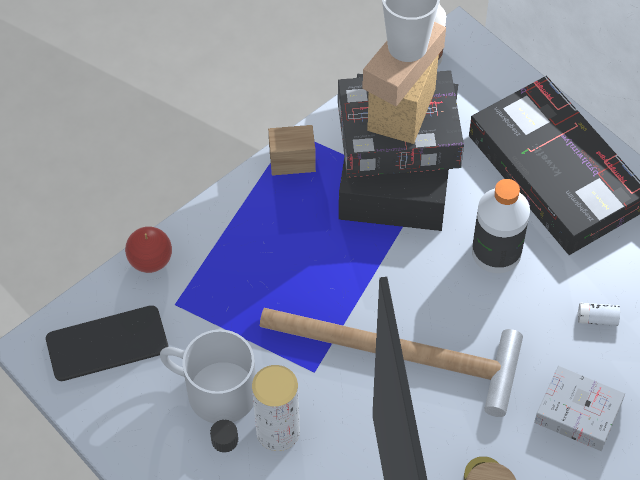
Is the bottle at (500, 228) out past 1 m from the camera?
A. Yes
B. No
-> A
How far would I have to move to get from the phone at (106, 343) to point (521, 5) in a straight line?
A. 0.80 m
B. 1.74 m
-> A
Report the depth value at the box at (579, 408).
A. 0.90 m
B. 1.91 m
-> B
